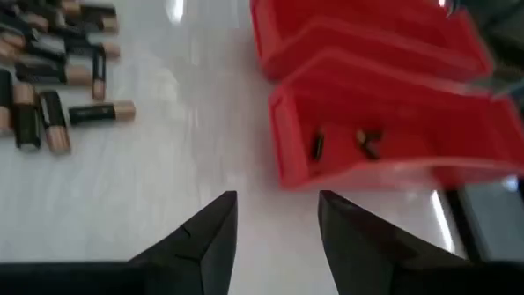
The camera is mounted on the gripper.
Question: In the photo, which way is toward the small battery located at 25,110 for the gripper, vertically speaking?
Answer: Up.

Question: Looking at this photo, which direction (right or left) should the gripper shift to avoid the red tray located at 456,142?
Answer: Left.

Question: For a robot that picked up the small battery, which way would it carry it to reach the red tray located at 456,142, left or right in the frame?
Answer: Right.

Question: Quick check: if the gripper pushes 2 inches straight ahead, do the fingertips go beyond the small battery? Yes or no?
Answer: No.

